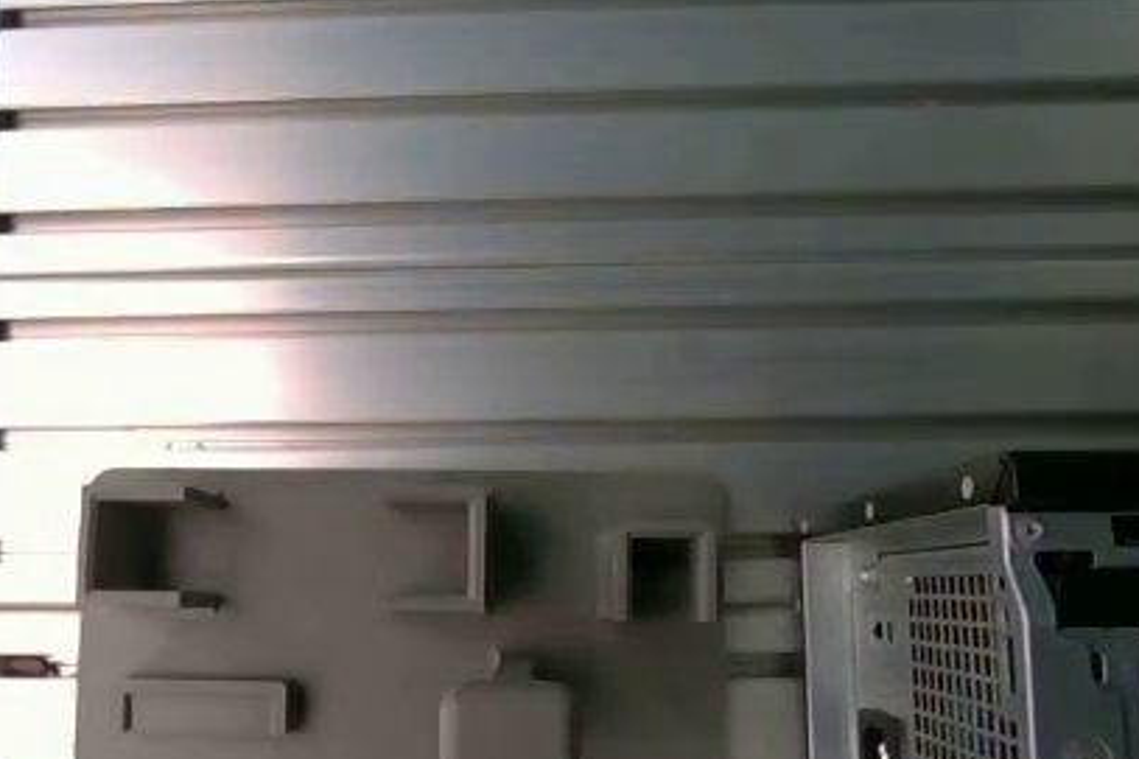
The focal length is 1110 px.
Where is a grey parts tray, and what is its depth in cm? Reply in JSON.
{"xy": [320, 651], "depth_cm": 37.2}
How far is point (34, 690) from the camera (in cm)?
38.3
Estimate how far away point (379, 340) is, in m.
0.392
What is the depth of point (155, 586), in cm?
37.7
